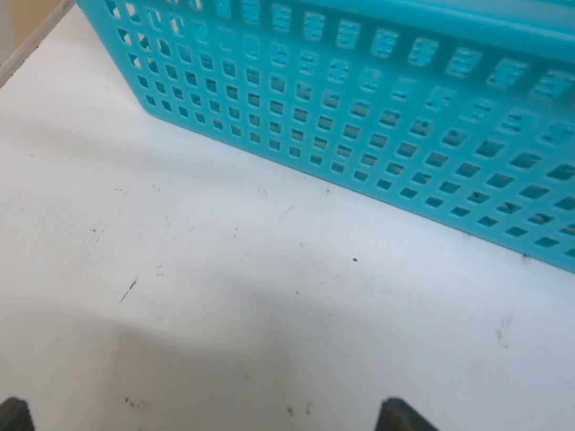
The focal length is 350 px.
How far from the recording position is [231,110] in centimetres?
17.6

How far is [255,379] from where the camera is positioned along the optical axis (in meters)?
0.140

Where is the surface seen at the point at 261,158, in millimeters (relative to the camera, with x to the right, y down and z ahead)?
(-16, -30, 200)

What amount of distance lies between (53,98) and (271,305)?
0.188m

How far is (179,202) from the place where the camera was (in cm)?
17.7

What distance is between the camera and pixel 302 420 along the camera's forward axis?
13.6 centimetres

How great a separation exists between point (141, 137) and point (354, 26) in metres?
0.132

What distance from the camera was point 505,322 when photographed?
0.170m

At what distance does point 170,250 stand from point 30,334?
0.071 m

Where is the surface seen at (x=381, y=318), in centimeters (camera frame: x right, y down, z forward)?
(3.8, 4.1, 16.3)

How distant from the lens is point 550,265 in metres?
0.188

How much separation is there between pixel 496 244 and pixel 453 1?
12.6 cm

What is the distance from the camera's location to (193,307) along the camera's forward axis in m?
0.151

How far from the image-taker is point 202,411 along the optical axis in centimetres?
13.0

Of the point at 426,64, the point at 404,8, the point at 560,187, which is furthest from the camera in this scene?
the point at 560,187

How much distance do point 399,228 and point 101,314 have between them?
146 mm

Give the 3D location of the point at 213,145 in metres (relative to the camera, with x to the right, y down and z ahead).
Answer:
(-0.044, -0.038, 0.201)

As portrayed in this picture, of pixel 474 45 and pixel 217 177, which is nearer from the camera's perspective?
pixel 474 45

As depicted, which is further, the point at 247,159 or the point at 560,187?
the point at 247,159

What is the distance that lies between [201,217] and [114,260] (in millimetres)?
47

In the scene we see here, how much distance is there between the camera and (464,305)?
0.171m

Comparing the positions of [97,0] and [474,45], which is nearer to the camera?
[474,45]

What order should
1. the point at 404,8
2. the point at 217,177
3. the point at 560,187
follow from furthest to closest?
the point at 217,177 → the point at 560,187 → the point at 404,8
